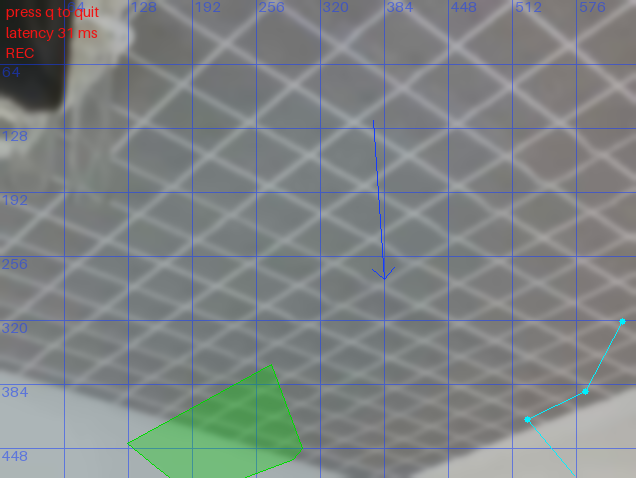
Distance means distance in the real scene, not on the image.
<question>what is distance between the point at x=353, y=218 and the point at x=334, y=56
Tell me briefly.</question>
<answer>0.146 m</answer>
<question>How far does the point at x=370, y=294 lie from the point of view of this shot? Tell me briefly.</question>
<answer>The depth is 0.674 m.</answer>
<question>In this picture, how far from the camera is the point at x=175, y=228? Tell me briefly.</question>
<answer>Approximately 0.594 m.</answer>
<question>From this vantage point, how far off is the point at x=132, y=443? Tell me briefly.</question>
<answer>That's 0.811 m.</answer>
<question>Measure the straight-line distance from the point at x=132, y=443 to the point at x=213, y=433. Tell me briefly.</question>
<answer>Around 0.091 m, point to point.</answer>
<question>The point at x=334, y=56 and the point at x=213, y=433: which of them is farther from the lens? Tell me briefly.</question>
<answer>Farther: the point at x=213, y=433</answer>
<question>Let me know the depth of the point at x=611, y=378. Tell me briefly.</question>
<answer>Roughly 0.807 m.</answer>
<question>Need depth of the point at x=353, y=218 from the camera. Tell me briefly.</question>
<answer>Somewhere near 0.592 m.</answer>
